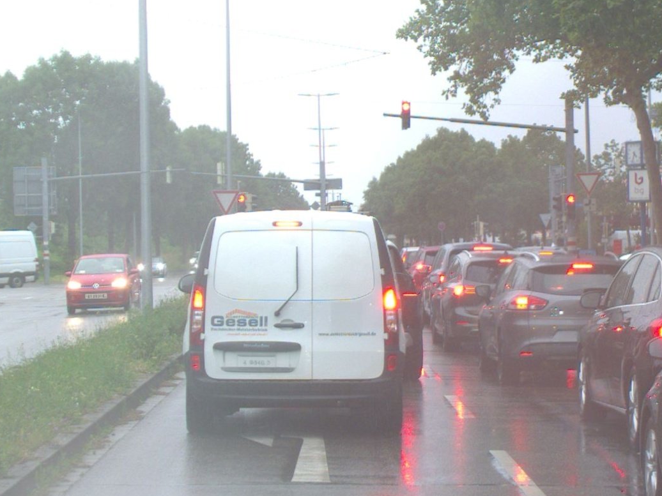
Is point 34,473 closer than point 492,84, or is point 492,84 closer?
point 34,473

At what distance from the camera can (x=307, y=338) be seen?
17.0 meters

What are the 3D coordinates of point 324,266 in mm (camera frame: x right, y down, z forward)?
(-47, 144, 17023)

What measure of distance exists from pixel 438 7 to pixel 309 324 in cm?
4556

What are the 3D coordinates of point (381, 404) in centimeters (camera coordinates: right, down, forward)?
(40, 123, 1725)

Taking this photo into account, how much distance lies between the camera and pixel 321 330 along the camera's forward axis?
1703cm

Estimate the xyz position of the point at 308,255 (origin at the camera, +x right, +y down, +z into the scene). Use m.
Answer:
(-0.18, 0.06, 17.03)

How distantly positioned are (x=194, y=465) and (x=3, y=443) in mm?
2323

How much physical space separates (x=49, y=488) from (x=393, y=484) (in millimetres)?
4537

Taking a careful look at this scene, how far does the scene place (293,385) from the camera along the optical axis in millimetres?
16972

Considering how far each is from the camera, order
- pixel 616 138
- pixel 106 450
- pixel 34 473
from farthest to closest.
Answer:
pixel 616 138 > pixel 106 450 > pixel 34 473

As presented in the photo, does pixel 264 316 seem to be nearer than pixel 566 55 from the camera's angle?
Yes

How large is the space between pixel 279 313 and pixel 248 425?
3.01 ft

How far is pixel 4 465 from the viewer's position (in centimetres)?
1272

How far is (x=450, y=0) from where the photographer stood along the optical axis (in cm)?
6202

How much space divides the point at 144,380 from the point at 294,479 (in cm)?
374

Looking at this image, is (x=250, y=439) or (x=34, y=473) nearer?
(x=34, y=473)

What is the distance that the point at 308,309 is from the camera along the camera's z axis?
55.9 feet

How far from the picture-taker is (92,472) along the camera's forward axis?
14.6 m

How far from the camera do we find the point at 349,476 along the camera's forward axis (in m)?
17.0

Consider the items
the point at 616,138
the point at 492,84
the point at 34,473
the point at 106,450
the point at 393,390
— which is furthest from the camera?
the point at 616,138

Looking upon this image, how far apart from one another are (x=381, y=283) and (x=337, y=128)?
1243 millimetres

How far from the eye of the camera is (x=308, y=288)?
1701cm
